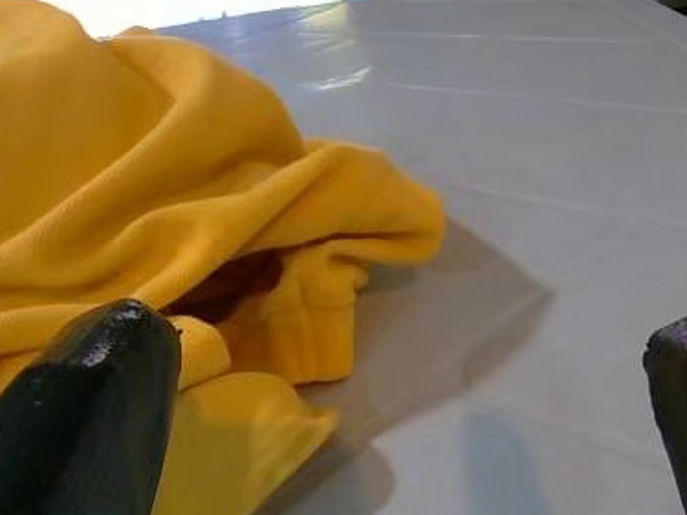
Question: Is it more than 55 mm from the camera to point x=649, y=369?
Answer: Yes

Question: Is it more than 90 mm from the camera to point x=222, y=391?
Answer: Yes

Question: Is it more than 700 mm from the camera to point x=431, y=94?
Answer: No

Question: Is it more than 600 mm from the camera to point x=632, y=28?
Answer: No

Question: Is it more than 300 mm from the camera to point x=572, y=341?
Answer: No

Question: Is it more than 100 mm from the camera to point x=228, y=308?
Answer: Yes

